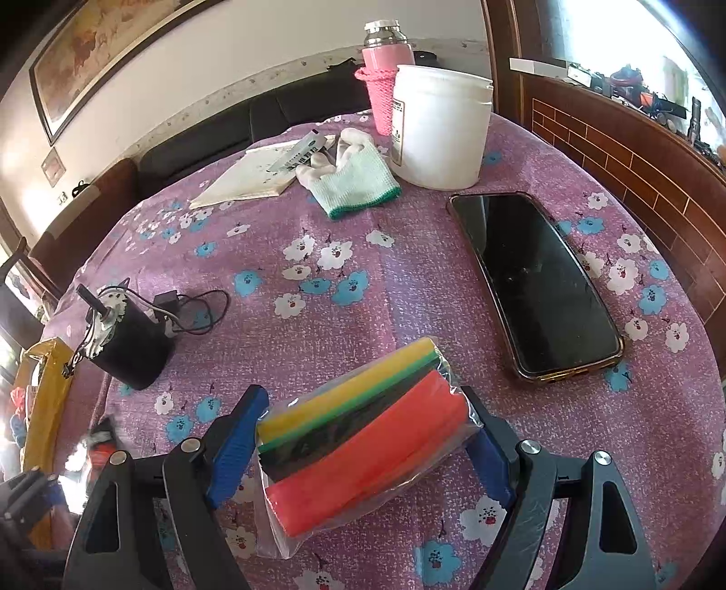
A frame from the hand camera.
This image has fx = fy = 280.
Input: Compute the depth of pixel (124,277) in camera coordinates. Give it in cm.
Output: 27.6 cm
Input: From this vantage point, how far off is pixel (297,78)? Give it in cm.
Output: 106.5 cm
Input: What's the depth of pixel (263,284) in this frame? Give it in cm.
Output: 19.2 cm
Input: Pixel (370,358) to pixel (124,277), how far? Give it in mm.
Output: 359 mm
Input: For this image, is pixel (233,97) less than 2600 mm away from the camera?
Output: Yes
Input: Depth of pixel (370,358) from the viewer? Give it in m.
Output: 0.140 m
